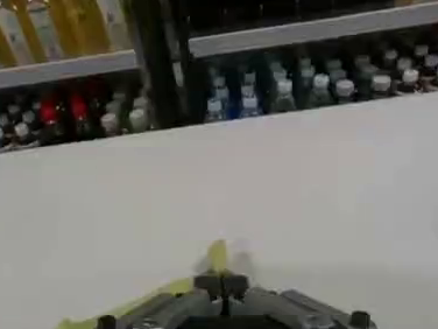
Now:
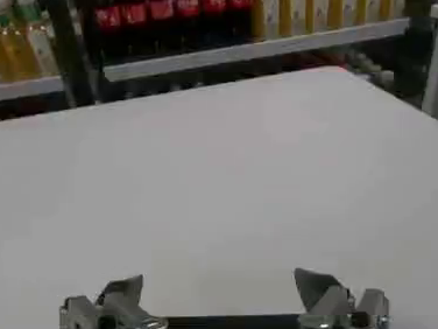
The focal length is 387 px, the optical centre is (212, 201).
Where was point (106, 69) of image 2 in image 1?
[192, 41]
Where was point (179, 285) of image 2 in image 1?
out of view
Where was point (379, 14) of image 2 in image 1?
out of view
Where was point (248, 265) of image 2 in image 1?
out of view
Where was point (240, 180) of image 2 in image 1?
out of view
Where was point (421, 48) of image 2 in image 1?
out of view
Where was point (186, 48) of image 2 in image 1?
[300, 13]
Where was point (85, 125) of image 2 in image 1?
[187, 168]
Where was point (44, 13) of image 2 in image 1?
out of view
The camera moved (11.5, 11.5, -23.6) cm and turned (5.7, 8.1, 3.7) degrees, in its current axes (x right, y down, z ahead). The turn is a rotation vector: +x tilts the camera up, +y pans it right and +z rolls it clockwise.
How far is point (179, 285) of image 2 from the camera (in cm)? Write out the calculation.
In image 1: out of view, so can't triangulate
Estimated depth ≈ 27.9 cm
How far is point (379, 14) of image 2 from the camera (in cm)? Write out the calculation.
In image 1: out of view, so can't triangulate
Estimated depth ≈ 108.9 cm
